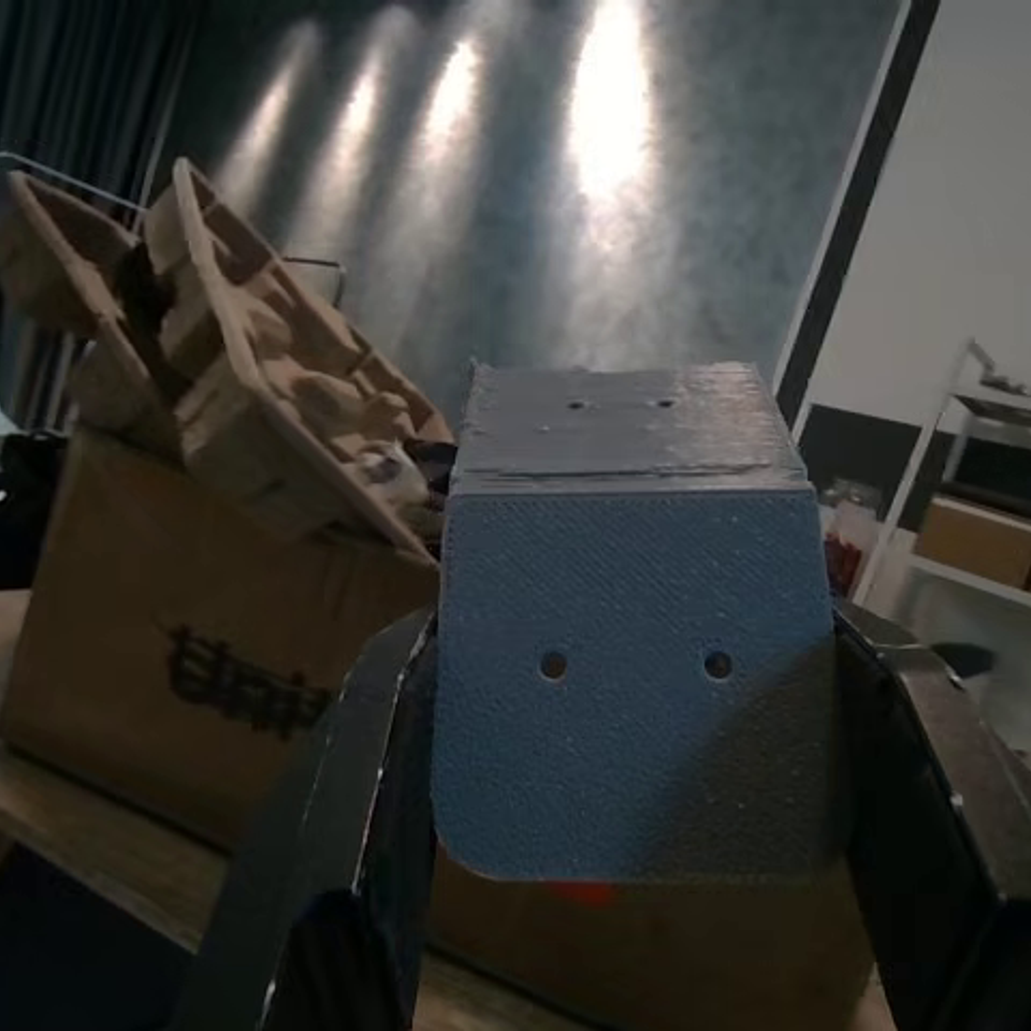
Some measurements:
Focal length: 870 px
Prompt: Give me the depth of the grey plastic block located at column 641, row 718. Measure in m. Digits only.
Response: 0.095

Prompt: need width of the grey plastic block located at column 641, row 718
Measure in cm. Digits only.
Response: 4.3

